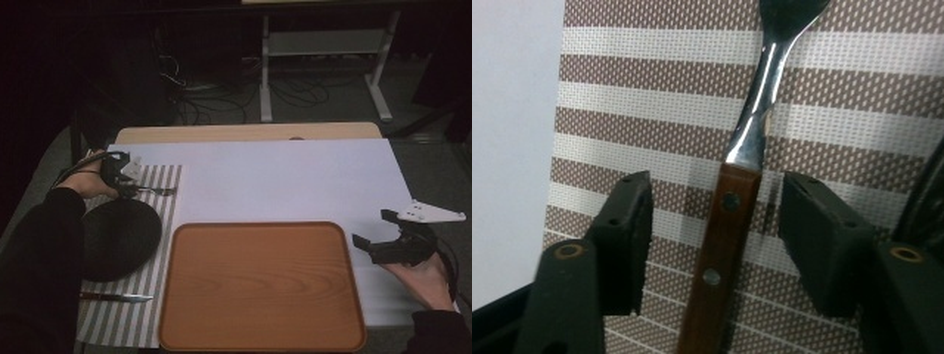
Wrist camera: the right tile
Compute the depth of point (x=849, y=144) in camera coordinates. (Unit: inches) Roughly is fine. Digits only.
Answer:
4
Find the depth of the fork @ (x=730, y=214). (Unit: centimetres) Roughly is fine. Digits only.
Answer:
9
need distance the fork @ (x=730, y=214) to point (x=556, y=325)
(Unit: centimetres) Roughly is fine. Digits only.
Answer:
5
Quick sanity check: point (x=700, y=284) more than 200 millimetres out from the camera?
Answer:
No
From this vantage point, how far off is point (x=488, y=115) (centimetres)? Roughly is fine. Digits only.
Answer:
16
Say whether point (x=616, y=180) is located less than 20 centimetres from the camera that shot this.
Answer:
Yes
